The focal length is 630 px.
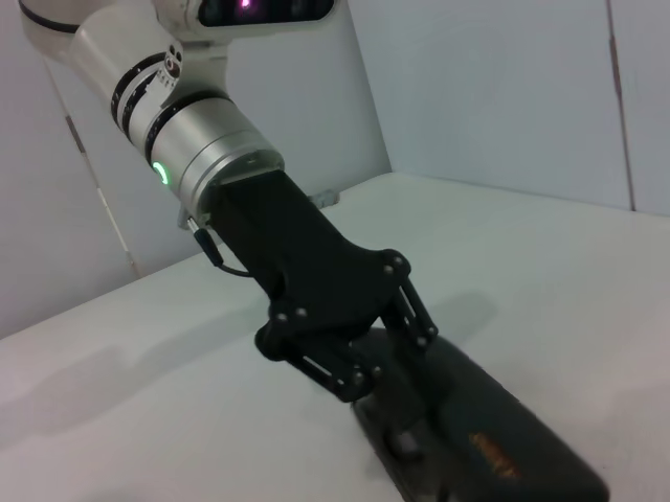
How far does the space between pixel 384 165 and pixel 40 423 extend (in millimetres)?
583

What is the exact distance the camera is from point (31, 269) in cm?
71.5

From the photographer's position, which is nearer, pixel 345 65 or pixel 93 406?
pixel 93 406

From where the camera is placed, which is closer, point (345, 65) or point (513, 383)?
point (513, 383)

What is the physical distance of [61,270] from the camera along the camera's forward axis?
2.407ft

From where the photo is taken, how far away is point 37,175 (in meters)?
0.693

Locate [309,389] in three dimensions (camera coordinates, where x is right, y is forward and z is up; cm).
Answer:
(-2.5, 46.9, -10.1)

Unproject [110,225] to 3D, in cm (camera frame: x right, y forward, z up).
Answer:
(-27.4, 75.4, 3.3)

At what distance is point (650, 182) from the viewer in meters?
0.575

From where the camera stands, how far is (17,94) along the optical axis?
66.1 centimetres

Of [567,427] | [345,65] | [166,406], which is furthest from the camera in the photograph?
[345,65]

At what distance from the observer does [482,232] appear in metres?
0.657

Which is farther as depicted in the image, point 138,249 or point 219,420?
point 138,249

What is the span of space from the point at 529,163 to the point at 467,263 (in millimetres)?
159

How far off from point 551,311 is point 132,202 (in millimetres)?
503

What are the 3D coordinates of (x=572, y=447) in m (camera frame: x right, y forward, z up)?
(0.128, 0.357, -0.108)

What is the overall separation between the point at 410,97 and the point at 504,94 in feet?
0.508

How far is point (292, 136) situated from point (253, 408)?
0.460 metres

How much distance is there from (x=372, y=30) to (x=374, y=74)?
0.059m

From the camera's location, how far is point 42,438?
0.499m

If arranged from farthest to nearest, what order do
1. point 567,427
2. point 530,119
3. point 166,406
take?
point 530,119 > point 166,406 > point 567,427

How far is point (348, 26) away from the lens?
0.846 metres

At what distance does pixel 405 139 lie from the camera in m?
0.843
